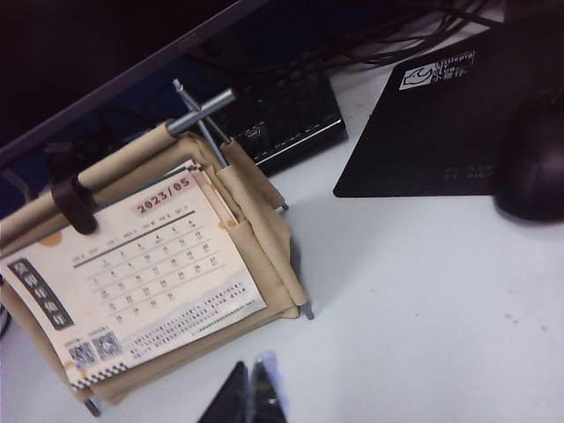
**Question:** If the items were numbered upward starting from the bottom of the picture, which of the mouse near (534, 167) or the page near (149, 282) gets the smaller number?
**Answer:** the page

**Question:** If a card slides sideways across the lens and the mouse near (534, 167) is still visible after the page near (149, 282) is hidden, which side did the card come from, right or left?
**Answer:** left

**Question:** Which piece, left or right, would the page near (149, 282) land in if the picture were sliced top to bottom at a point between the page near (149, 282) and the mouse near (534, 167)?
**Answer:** left

